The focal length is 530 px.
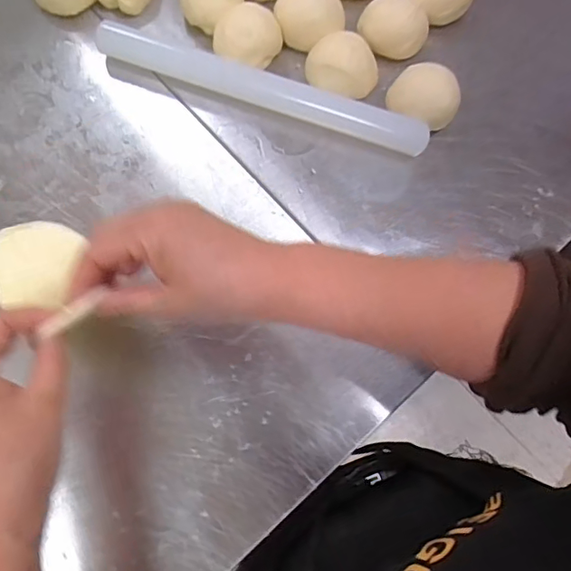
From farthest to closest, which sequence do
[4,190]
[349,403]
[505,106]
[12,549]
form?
[505,106] → [4,190] → [349,403] → [12,549]

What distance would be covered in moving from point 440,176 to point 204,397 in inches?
11.36

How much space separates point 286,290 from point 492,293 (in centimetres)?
11.4

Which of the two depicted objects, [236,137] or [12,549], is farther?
[236,137]

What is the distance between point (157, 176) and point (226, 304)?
0.723 feet

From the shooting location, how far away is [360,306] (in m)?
0.301

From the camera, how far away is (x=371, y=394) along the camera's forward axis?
1.369ft

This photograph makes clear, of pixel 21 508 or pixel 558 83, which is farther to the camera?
pixel 558 83

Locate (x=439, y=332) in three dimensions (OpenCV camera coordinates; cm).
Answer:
(8.6, 2.6, 29.4)

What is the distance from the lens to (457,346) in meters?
0.292

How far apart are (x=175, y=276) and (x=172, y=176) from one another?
0.677ft

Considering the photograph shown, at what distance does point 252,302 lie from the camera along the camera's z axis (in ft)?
1.003

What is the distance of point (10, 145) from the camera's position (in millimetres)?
478

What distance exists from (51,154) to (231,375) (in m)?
0.261

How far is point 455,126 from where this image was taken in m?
0.495

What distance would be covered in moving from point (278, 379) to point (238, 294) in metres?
0.141

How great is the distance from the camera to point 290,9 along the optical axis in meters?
0.498

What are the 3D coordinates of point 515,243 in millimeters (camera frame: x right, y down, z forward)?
(203, -37, 464)

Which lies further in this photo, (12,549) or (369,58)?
(369,58)

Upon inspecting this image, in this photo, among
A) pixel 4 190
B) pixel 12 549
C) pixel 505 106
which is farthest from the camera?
pixel 505 106

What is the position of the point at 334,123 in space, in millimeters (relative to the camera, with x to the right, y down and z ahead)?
(46, -152, 493)

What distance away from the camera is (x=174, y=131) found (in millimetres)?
491

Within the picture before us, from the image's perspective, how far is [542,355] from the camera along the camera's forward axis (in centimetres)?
28.1
